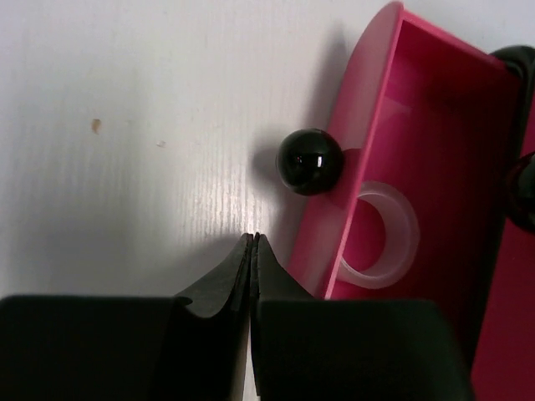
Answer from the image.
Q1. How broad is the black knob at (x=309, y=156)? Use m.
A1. 0.029 m

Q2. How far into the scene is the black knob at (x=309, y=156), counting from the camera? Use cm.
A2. 13.9 cm

